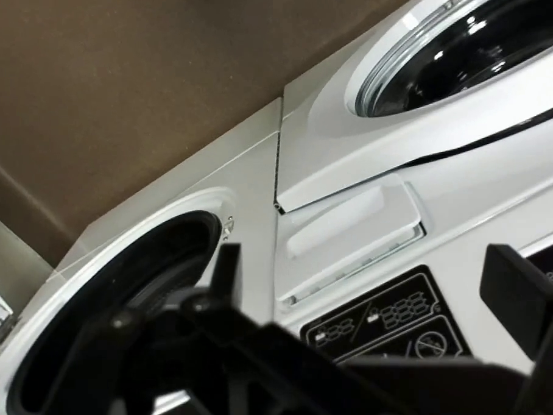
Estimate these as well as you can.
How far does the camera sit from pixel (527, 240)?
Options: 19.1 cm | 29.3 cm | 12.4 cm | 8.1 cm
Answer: 29.3 cm
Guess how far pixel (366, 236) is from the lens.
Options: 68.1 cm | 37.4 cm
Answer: 37.4 cm
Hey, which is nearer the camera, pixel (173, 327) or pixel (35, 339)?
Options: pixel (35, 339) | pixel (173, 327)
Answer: pixel (173, 327)
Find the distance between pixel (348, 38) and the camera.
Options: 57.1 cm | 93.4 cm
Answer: 93.4 cm
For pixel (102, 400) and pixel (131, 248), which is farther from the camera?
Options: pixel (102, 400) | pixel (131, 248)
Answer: pixel (131, 248)
